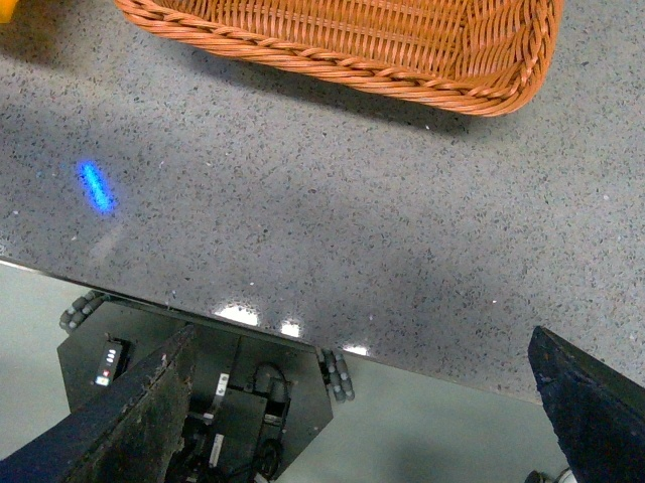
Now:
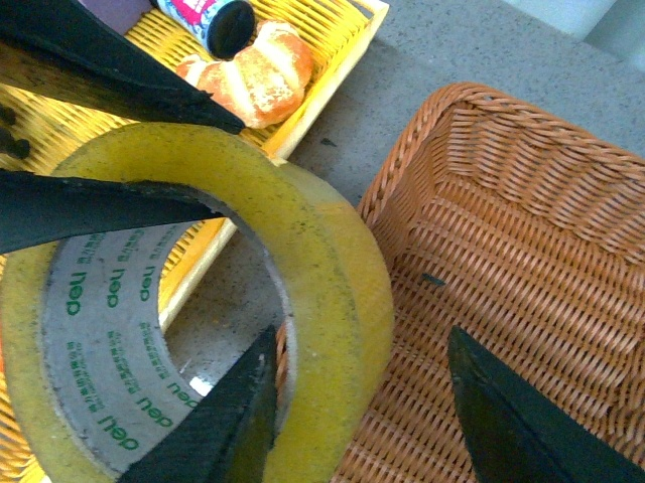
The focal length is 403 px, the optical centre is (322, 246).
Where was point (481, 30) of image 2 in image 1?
out of view
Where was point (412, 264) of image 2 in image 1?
out of view
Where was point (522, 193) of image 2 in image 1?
out of view
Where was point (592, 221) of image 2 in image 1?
out of view
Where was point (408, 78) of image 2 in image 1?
out of view
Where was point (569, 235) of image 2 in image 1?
out of view
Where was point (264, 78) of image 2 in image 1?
out of view
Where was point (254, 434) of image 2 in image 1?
on the gripper
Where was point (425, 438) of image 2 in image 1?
out of view
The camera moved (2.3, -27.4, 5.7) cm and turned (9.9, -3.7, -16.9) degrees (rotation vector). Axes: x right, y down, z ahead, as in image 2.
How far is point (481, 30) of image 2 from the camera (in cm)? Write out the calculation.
Same point in image 1: out of view, so can't triangulate
Depth ≈ 35.5 cm
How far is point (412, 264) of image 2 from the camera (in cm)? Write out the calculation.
Same point in image 1: out of view, so can't triangulate
Depth ≈ 28.2 cm
